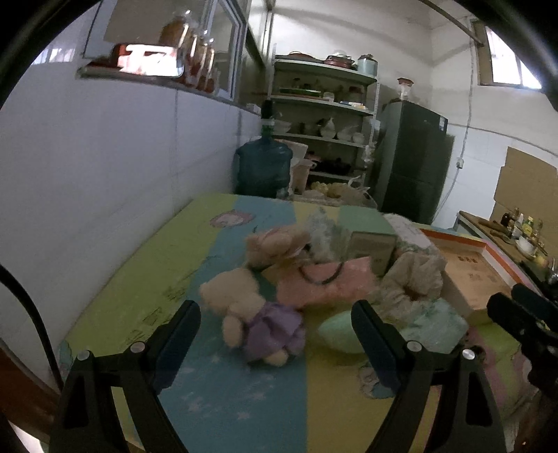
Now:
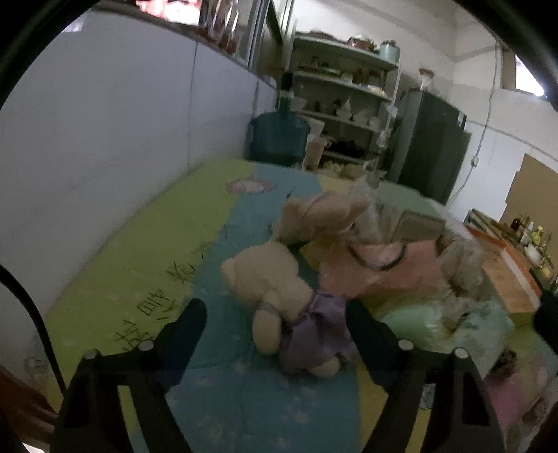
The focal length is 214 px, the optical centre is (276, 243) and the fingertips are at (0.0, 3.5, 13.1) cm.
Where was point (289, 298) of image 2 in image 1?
[246, 307]
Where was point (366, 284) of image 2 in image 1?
[310, 296]
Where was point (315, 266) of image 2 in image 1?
[275, 283]
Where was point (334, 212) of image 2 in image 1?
[280, 244]
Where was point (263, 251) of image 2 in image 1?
[230, 276]
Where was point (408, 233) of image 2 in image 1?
[360, 249]
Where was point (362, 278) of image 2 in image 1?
[308, 291]
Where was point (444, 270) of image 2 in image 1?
[394, 278]
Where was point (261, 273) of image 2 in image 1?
[227, 291]
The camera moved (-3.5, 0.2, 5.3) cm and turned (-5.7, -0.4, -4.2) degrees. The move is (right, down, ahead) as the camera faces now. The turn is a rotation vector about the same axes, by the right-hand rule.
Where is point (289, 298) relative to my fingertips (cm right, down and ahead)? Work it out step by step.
Same point in image 1: (246, 307)
Lens distortion: small
Corrected for the turn = (246, 307) rotated by (5.7, 0.4, 4.2) degrees = (244, 282)
Parallax in x = 244 − 289 = -45 px
Pixels from centre = 244 − 276 = -32 px
Depth = (focal length × move right − pixels from centre × move ahead) / parallax = (214 × (-3.5) − (-32) × 5.3) / (-45) = (-749 − (-169.6)) / (-45) = -579.4 / (-45) = 12.9 cm
Right of the camera = (x − centre x) × depth / focal length = (289 − 276) × 12.9 / 214 = 0.8 cm
Down from the camera = (y − centre y) × depth / focal length = (298 − 243) × 12.9 / 214 = 3.3 cm
Offset = (right, down, depth) − fingertips = (0.8, 3.3, 12.9) − (0.0, 3.5, 13.1) = (0.8, -0.2, -0.2) cm
Is that point where the fingertips would close? yes
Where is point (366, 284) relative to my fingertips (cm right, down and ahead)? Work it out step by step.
Same point in image 1: (310, 296)
Lens distortion: too large to triangulate
Depth ≈ 14.8 cm
Right of the camera ≈ 6.6 cm
Down from the camera ≈ 3.1 cm
Offset = (right, down, depth) − fingertips = (6.6, 3.1, 14.8) − (0.0, 3.5, 13.1) = (6.6, -0.4, 1.7) cm
Is that point where the fingertips would close? no
